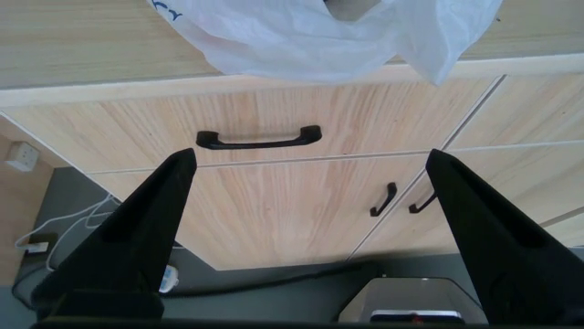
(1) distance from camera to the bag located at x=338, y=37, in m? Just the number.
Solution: 0.194
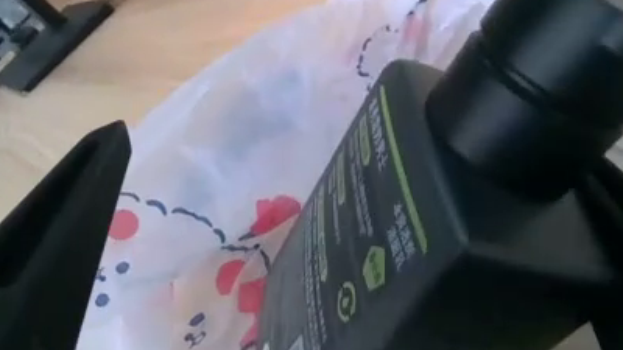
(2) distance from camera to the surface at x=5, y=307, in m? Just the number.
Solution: 0.071
